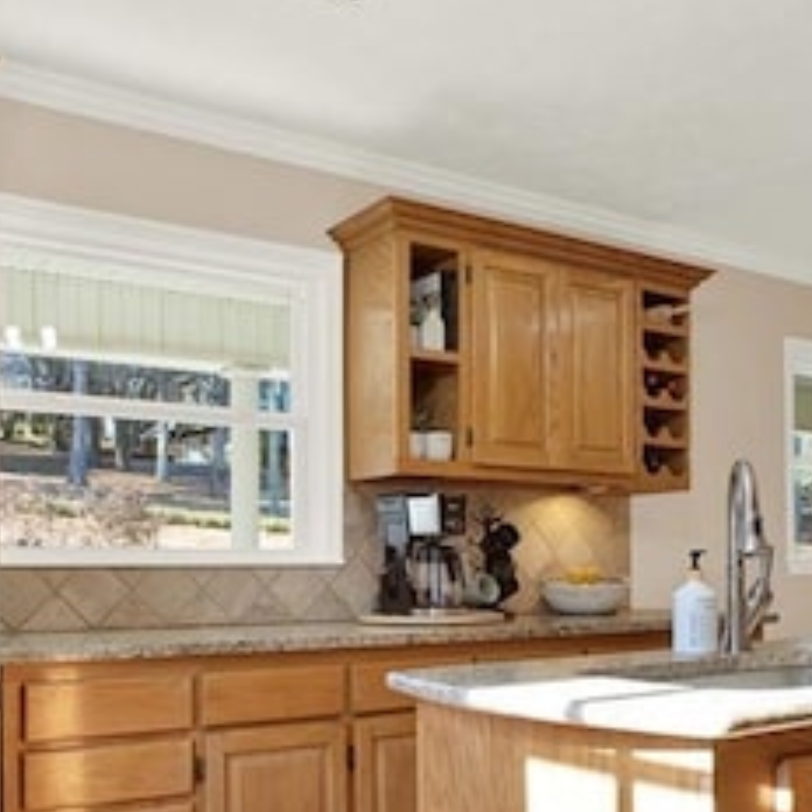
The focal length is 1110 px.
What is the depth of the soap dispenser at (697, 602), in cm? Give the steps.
Endpoints: (695, 549), (694, 655)
True size: about 22.8 cm
Size in pixels = sqrt((695 - 694)^2 + (655 - 549)^2) = 106 px
Depth = focal length * true size / size in pixels = 1110 * 22.8 / 106 = 238.8 cm
